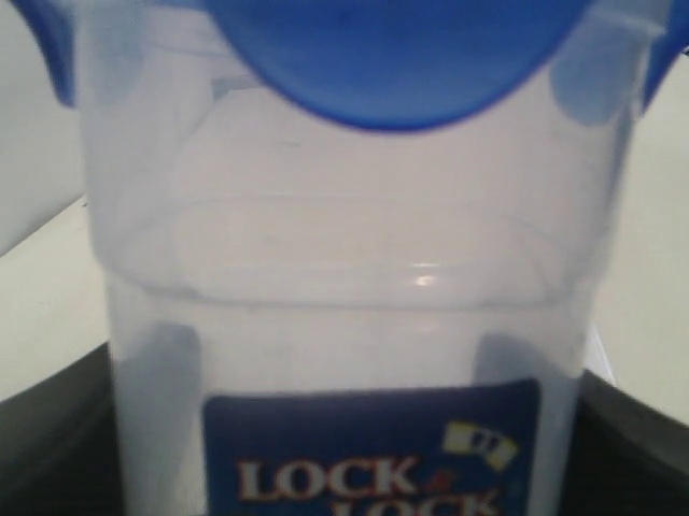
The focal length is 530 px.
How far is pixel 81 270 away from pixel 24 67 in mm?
240

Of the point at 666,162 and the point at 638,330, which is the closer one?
the point at 638,330

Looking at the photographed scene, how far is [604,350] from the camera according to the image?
26.7 centimetres

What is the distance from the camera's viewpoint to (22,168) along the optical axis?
1.717 ft

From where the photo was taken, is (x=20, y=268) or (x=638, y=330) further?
(x=20, y=268)

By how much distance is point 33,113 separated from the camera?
54.0 cm

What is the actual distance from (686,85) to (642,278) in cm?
35.4

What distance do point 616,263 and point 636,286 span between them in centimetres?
2.3

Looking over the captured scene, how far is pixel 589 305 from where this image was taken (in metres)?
0.30

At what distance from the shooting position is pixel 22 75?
1.739 feet

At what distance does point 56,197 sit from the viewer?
561mm

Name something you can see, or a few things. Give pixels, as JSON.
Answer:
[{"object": "container", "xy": [345, 291]}, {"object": "lid", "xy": [398, 55]}]

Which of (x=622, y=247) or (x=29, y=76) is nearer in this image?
(x=622, y=247)

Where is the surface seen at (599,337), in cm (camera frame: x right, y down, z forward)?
(13.2, 5.3, 27.5)

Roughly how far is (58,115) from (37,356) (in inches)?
12.54

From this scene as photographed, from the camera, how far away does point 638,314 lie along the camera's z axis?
0.28 m

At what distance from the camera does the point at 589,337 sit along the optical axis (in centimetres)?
27.4

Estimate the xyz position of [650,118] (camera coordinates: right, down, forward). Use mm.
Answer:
(286, -107, 497)
